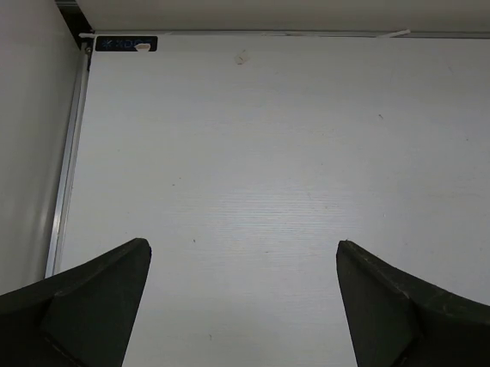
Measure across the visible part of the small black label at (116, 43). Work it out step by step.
True size ≈ 11.0 cm
Edge pixels: (95, 43), (156, 43)
Size in the image = 156 − 95 = 61 px
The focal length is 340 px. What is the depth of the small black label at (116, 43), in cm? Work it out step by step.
Depth = focal length × true size ÷ size in the image = 340 × 11.0 ÷ 61 = 61.3 cm
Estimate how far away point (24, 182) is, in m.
0.49
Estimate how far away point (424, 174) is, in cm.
54.5
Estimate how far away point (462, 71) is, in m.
0.61
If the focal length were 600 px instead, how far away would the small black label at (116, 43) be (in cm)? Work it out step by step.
Depth = focal length × true size ÷ size in the image = 600 × 11.0 ÷ 61 = 108.2 cm
